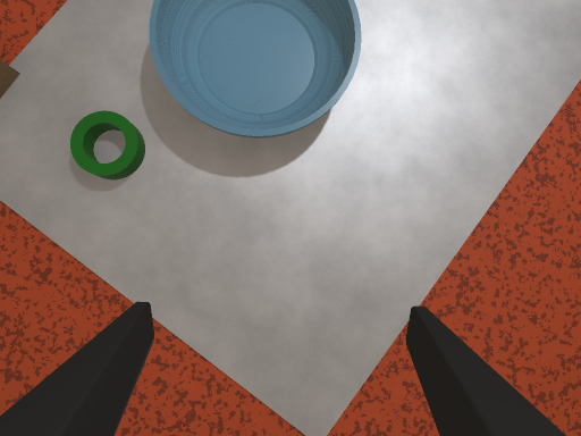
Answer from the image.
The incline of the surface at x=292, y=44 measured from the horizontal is 0 deg.
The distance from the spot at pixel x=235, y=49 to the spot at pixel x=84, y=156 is 14.9 centimeters.
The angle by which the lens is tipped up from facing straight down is 6 deg.
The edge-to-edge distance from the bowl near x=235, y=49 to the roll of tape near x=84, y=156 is 4.2 centimeters.
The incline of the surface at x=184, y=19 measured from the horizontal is 48 deg.
